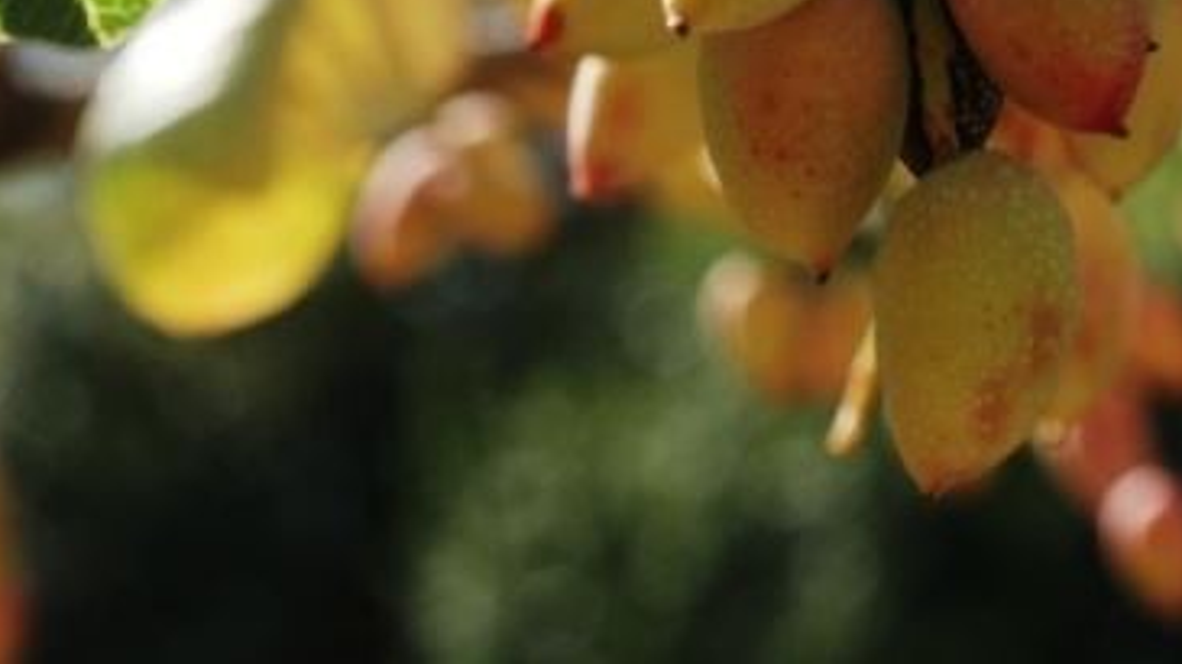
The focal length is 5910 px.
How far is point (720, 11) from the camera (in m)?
0.347
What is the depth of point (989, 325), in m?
0.349
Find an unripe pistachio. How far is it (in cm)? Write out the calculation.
Pixel: (969, 315)
Endpoints: (943, 490), (995, 153)
Apparent span = sqrt((995 - 943)^2 + (490 - 153)^2) = 341 px
Real span ≈ 2.0 cm
Distance from the camera = focal length * real span / apparent span = 5910 * 2.0 / 341 = 34.7 cm
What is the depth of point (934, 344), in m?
0.350
